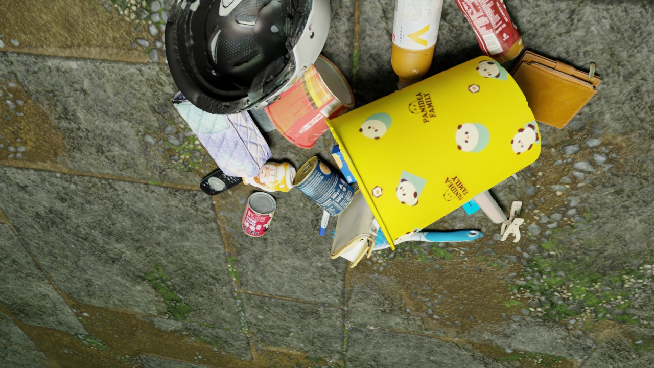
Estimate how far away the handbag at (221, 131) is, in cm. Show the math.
Opposite edges: (180, 92), (243, 177)
Physical size across the view ≈ 20.5 cm
Apparent size = √((243 − 180)² + (177 − 92)²) = 106 px
Focal length ≈ 470 px
Depth = focal length × physical size / apparent size = 470 × 20.5 / 106 = 90.9 cm
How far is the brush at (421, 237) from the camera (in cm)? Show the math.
Opposite edges: (375, 241), (480, 231)
Physical size across the view ≈ 23.5 cm
Apparent size = √((480 − 375)² + (241 − 231)²) = 105 px
Depth = focal length × physical size / apparent size = 470 × 23.5 / 105 = 105.2 cm
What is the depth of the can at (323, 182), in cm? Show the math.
Opposite edges: (300, 166), (347, 206)
Physical size across the view ≈ 12.6 cm
Apparent size = √((347 − 300)² + (206 − 166)²) = 62 px
Depth = focal length × physical size / apparent size = 470 × 12.6 / 62 = 95.5 cm
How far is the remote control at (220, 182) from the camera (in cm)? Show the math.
Opposite edges: (207, 194), (240, 177)
Physical size across the view ≈ 8.3 cm
Apparent size = √((240 − 207)² + (194 − 177)²) = 37 px
Depth = focal length × physical size / apparent size = 470 × 8.3 / 37 = 105.4 cm
